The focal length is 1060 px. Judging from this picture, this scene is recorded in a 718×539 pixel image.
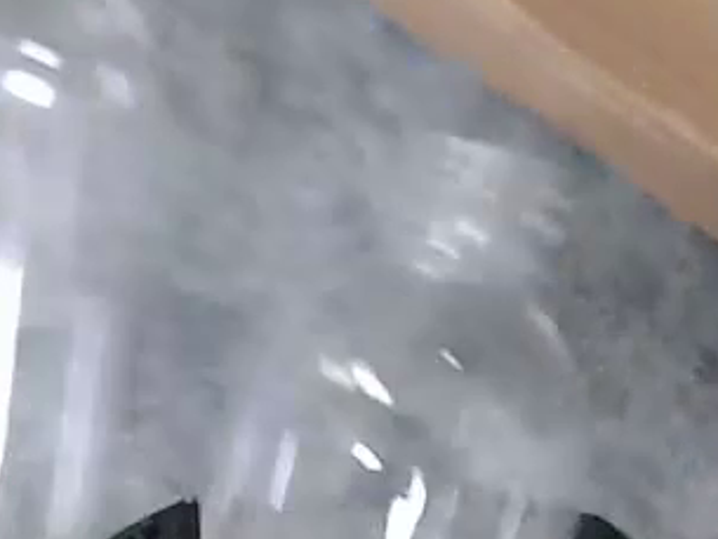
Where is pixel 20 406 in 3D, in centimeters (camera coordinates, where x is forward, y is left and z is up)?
(14.4, 4.7, -1.9)

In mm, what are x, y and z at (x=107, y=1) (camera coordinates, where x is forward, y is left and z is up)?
(135, 31, 33)

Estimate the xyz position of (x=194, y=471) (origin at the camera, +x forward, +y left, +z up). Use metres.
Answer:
(0.148, 0.023, -0.029)

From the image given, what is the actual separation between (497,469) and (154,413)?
5.0 centimetres

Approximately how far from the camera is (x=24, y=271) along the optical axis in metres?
0.141

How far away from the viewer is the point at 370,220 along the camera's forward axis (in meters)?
0.143

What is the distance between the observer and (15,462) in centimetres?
14.6

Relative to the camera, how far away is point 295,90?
0.140 metres

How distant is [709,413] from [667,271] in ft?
0.072

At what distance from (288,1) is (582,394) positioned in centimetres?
6.6

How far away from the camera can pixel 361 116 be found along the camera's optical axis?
14.1 cm

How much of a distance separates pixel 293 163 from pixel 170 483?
48 millimetres

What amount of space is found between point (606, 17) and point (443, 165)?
30 mm

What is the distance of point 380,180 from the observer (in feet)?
0.467

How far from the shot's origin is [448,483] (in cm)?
15.1

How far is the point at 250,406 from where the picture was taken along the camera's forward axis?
14.7 centimetres

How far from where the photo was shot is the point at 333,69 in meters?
0.140
